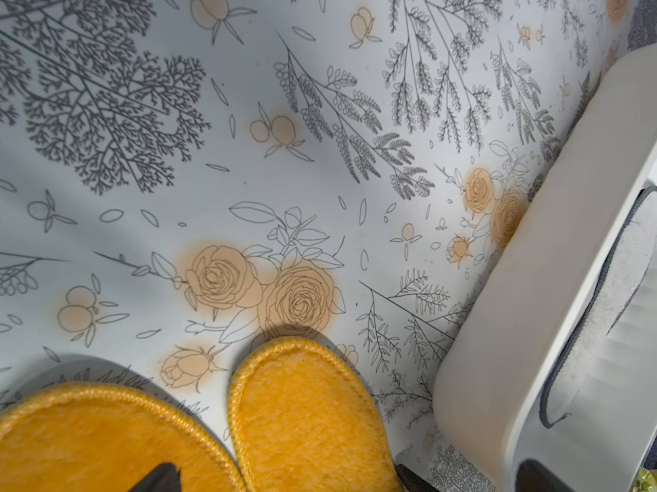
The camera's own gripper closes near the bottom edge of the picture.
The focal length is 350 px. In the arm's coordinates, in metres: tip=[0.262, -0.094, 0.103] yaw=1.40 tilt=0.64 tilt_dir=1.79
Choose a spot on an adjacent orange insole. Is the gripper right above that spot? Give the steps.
Adjacent orange insole: at (305, 425)
Going straight down, the gripper lands at: (242, 360)
Error right in the picture: about 0.030 m
Error up in the picture: about -0.043 m
Picture right, in the arm's axes = (cos(yaw), sin(yaw)) = (cos(1.40), sin(1.40)) = (0.170, 0.985)
Picture up, in the arm's axes = (-sin(yaw), cos(yaw)) = (-0.985, 0.170)
Move = error right * picture right + error up * picture up = 0.030 * (0.170, 0.985) + (-0.043) * (-0.985, 0.170) = (0.047, 0.022) m
New position = tip + move = (0.262, -0.094) + (0.047, 0.022) = (0.309, -0.072) m
Distance to move = sqrt(0.047^2 + 0.022^2) = 0.052 m
Lined up (within 0.02 m)? 0.052 >= 0.02, so no
